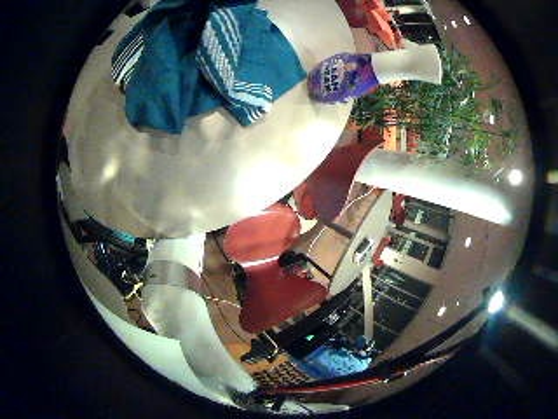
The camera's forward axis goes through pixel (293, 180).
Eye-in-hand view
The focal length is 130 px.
In terms of depth, which comes first from the camera: the round white table at pixel column 192, row 175 or the spot at column 279, row 128?
(A) the spot at column 279, row 128
(B) the round white table at pixel column 192, row 175
Answer: (B) the round white table at pixel column 192, row 175
Please report the distance between the lens and the spray bottle at pixel column 349, row 77.
(A) 88 millimeters
(B) 180 millimeters
Answer: (B) 180 millimeters
Tell me the distance from the viewpoint to the spot at column 403, row 184.
(A) 755 millimeters
(B) 1203 millimeters
Answer: (B) 1203 millimeters
What's the distance from my viewpoint to the spot at column 299, row 114?
(A) 395 millimeters
(B) 169 millimeters
(C) 604 millimeters
(D) 259 millimeters
Answer: (D) 259 millimeters
What's the z-distance of the spot at column 267, row 248 from the camera?
(A) 339 millimeters
(B) 1484 millimeters
(C) 162 millimeters
(D) 710 millimeters
Answer: (D) 710 millimeters
What's the 3D distance the round white table at pixel column 192, row 175 to the spray bottle at pixel column 349, row 77?
(A) 65 millimeters
(B) 626 millimeters
(C) 293 millimeters
(D) 138 millimeters
Answer: (C) 293 millimeters
Does the spot at column 386, row 177 lie farther from the camera than the spot at column 253, row 102?
(A) No
(B) Yes
Answer: (B) Yes
